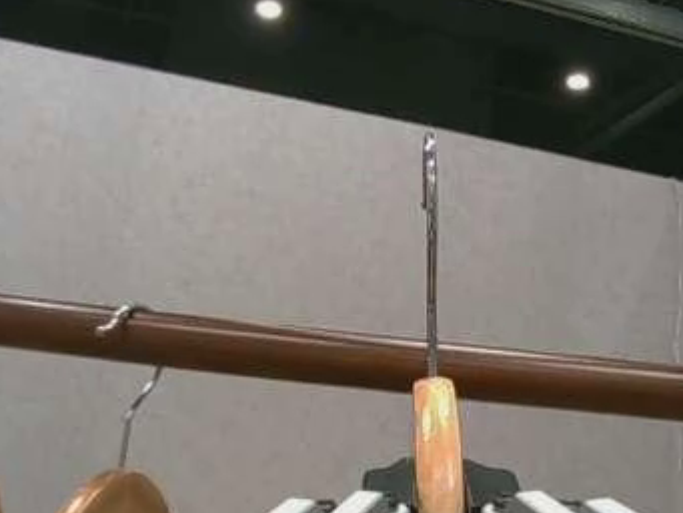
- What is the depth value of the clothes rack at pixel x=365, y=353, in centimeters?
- Estimated at 32.3 centimeters.
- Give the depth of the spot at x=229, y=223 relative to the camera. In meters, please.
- Estimated at 1.946 meters.
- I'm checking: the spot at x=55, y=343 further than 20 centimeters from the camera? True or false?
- true
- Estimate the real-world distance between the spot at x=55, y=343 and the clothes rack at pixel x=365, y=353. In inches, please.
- Looks like 5.2 inches.
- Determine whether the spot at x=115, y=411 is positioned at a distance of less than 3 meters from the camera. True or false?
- true
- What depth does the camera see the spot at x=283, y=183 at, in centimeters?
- That's 199.2 centimeters.
